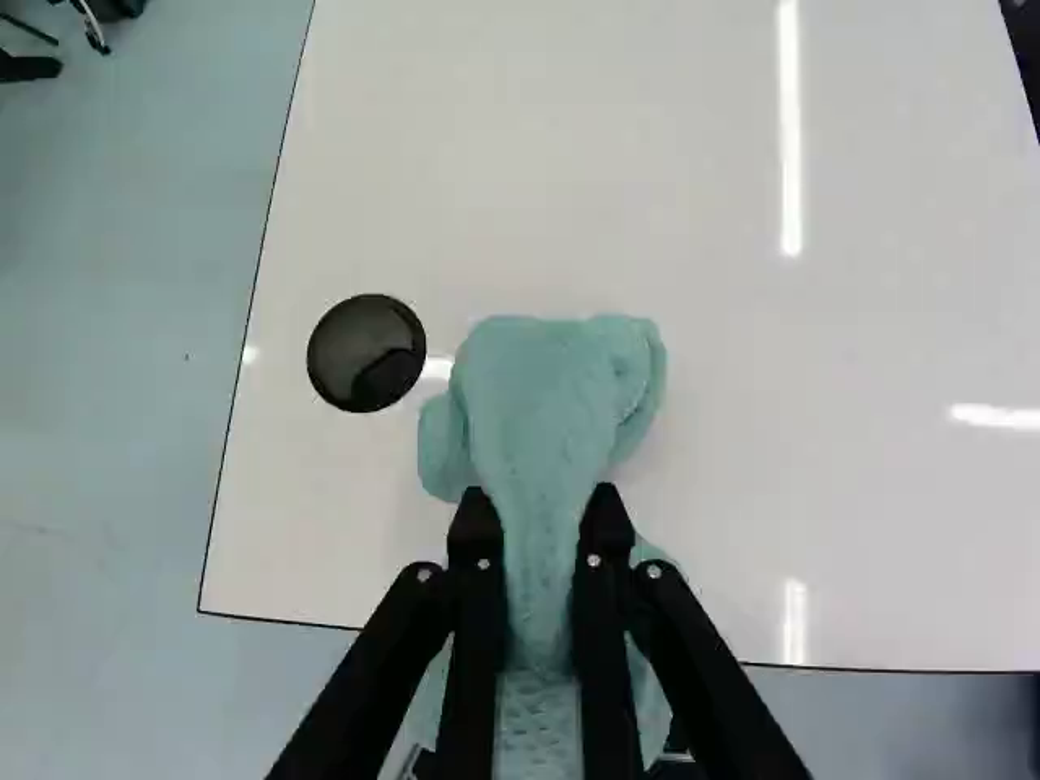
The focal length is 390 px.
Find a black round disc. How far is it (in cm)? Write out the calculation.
Pixel: (366, 348)
Endpoints: (307, 353), (424, 353)
Apparent size = 424 - 307 = 117 px
Real size ~ 8.8 cm
Depth = focal length * real size / apparent size = 390 * 8.8 / 117 = 29.3 cm
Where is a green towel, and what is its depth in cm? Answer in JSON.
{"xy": [546, 405], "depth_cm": 14.9}
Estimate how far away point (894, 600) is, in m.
0.233
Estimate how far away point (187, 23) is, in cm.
135.2
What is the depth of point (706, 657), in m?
0.097
